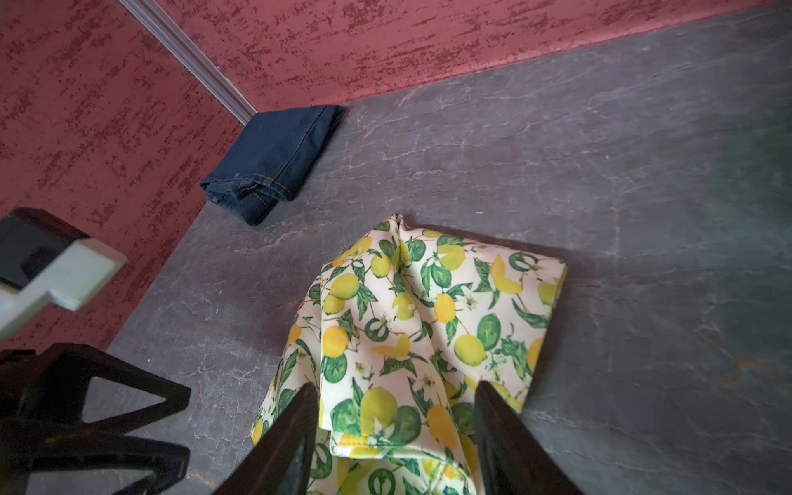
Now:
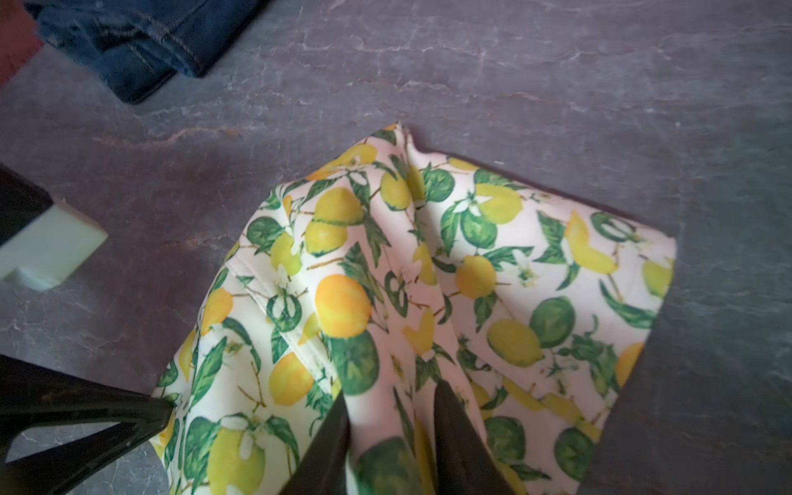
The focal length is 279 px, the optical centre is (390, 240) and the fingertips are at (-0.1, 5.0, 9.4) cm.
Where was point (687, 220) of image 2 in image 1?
[621, 225]
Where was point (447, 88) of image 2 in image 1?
[441, 171]
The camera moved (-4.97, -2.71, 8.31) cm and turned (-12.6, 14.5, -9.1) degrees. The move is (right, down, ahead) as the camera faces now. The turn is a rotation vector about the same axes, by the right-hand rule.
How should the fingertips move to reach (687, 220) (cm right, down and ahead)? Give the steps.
In image 1: (621, 225)
Lens distortion: small
Without the rotation = (621, 225) rotated by (12.6, -14.5, 9.1) degrees = (528, 196)
Disparity in x = 528 - 687 = -159 px
Pixels from centre = 528 - 390 = 138 px
Depth = (focal length × move right - pixels from centre × move ahead) / disparity = (279 × (-4.97) - 138 × 8.31) / (-159) = (-1386.63 - 1146.78) / (-159) = -2533.41 / (-159) = 15.9 cm
Right of the camera = (x - centre x) × depth / focal length = (687 - 390) × 15.9 / 279 = 16.9 cm
Down from the camera = (y - centre y) × depth / focal length = (220 - 240) × 15.9 / 279 = -1.1 cm
From the fingertips = (right, down, depth) - fingertips = (16.9, -1.1, 15.9) - (-0.1, 5.0, 9.4) = (17.0, -6.1, 6.5) cm
If I closed now, would that point be between the fingertips? no
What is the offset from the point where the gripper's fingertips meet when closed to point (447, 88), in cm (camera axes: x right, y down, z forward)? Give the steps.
In image 1: (441, 171)
Lens distortion: small
Without the rotation = (441, 171) rotated by (12.6, -14.5, 9.1) degrees = (387, 107)
Disparity in x = 387 - 447 = -60 px
Pixels from centre = 387 - 390 = -3 px
Depth = (focal length × move right - pixels from centre × move ahead) / disparity = (279 × (-4.97) - (-3) × 8.31) / (-60) = (-1386.63 - (-24.93)) / (-60) = -1361.7 / (-60) = 22.7 cm
Right of the camera ≈ 4.6 cm
Down from the camera ≈ -11.6 cm
From the fingertips = (right, down, depth) - fingertips = (4.6, -11.6, 22.7) - (-0.1, 5.0, 9.4) = (4.7, -16.6, 13.3) cm
If I closed now, would that point be between the fingertips? no
